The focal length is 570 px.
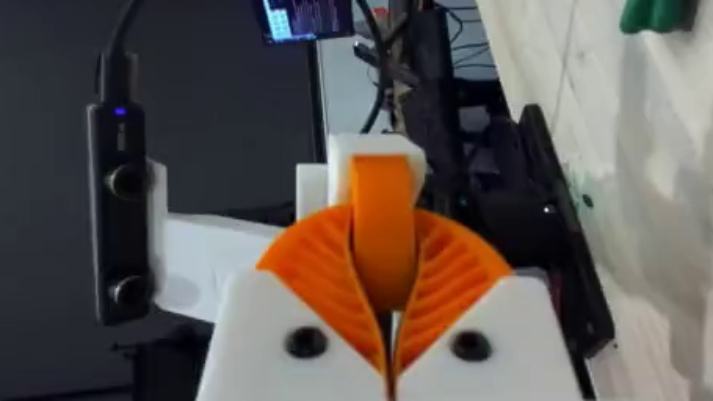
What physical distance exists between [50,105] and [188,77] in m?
0.66

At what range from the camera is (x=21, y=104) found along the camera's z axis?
2.78 meters

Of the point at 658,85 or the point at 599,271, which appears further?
the point at 599,271

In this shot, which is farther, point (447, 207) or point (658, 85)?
point (447, 207)

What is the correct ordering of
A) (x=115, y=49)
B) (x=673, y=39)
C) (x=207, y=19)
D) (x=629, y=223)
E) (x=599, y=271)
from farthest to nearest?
(x=207, y=19) > (x=599, y=271) > (x=629, y=223) > (x=115, y=49) > (x=673, y=39)

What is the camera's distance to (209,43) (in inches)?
115.51

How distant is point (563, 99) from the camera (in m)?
0.42

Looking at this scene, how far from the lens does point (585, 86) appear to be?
384 mm

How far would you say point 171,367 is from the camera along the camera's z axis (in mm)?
1967

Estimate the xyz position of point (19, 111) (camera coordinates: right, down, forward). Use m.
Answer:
(-1.596, -0.422, 2.759)

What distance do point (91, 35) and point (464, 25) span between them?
1.93 metres

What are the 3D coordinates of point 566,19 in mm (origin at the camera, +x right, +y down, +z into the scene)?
(150, -129, 401)

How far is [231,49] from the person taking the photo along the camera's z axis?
114.79 inches

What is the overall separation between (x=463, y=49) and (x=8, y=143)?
6.914ft

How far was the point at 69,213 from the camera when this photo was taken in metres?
2.50

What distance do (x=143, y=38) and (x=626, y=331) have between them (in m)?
3.03

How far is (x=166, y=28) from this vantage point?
298.2cm

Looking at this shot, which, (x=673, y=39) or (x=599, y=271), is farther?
(x=599, y=271)

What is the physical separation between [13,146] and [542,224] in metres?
2.83

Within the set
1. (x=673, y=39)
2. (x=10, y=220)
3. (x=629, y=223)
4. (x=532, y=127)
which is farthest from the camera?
(x=10, y=220)

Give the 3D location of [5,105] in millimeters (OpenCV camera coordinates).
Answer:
(-1676, -455, 2780)

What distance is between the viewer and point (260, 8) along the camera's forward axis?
2.10 m

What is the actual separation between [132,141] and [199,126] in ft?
8.15
